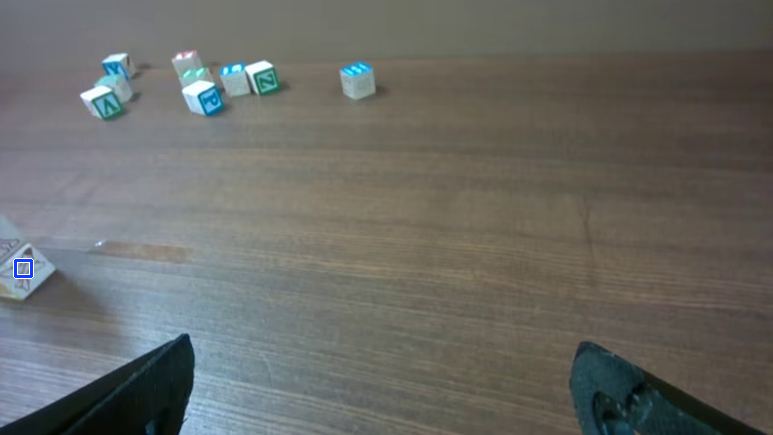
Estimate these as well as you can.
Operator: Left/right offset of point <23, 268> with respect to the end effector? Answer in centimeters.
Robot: left: 25.5 cm
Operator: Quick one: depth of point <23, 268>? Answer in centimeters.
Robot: 27.4 cm
